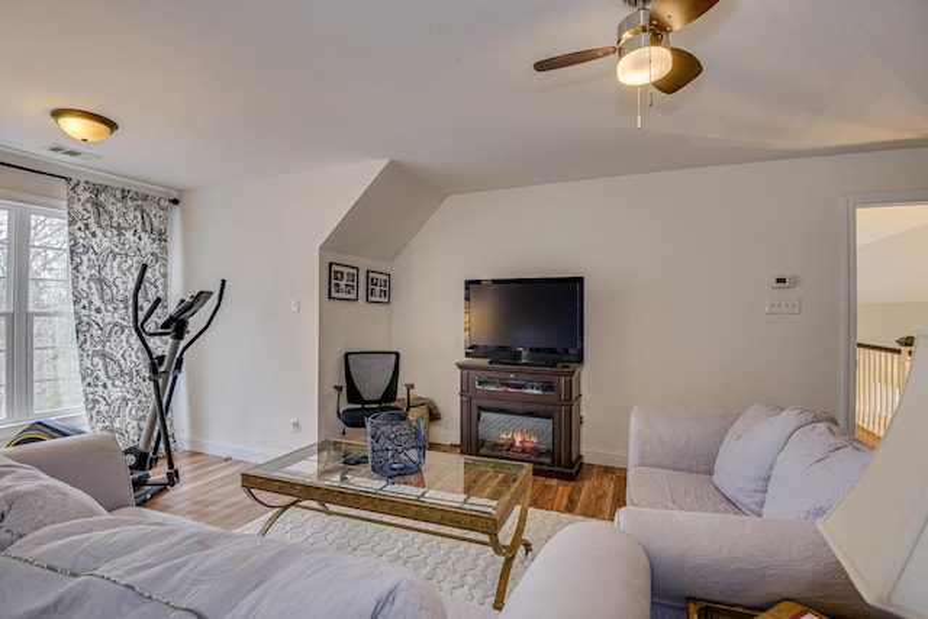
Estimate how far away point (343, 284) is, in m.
3.760
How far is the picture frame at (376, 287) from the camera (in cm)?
421.1
